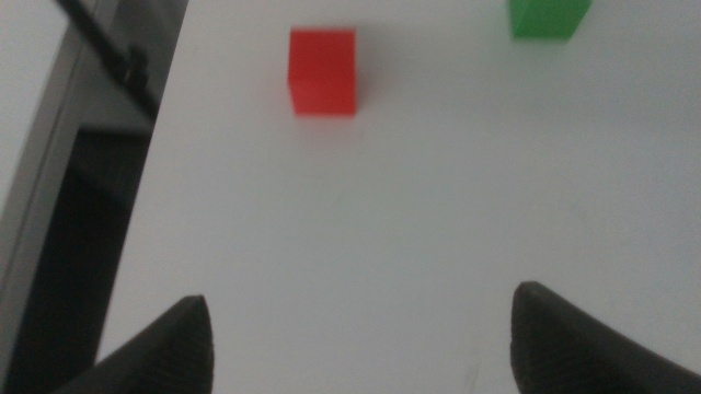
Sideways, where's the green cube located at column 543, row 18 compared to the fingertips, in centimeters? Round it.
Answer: Just about 15 cm to the right.
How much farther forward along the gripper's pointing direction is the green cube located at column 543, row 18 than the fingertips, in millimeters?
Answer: About 326 mm.
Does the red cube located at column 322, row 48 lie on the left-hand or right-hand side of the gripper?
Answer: My answer: left.
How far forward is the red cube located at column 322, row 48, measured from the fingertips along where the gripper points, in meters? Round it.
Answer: 0.28 m forward.
